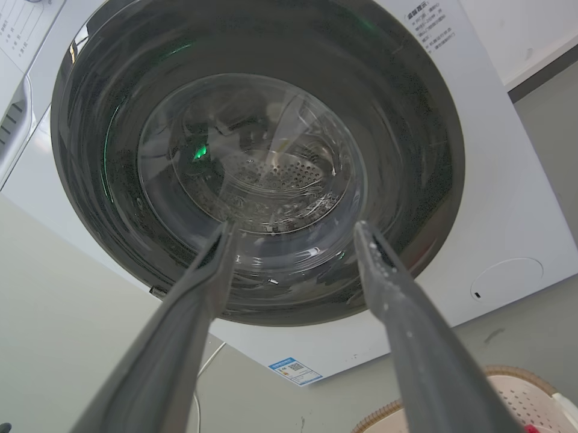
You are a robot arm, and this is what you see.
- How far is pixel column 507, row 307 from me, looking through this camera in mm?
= 538
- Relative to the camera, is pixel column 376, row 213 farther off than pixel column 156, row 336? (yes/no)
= yes
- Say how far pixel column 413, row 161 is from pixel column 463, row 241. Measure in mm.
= 193
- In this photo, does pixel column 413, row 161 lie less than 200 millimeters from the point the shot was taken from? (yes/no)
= no
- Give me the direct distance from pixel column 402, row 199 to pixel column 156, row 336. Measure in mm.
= 337
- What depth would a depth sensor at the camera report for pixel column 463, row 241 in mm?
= 436
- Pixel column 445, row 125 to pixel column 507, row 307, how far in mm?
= 442
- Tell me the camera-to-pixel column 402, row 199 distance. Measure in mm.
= 359
